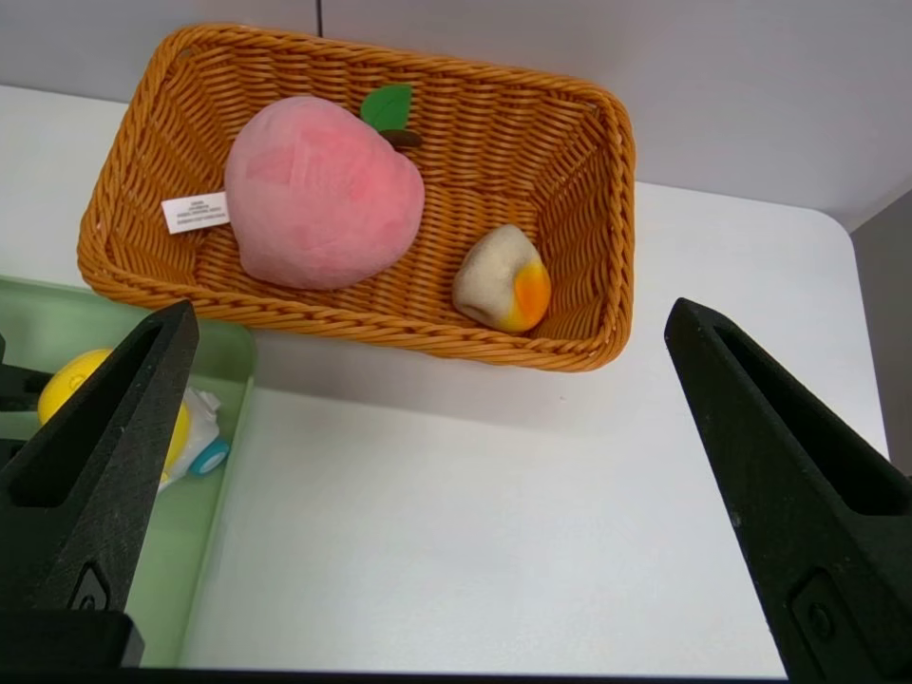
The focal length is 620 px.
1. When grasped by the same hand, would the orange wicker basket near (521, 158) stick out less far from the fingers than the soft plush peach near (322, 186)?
No
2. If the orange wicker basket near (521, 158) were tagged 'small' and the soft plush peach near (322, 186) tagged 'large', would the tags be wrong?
Yes
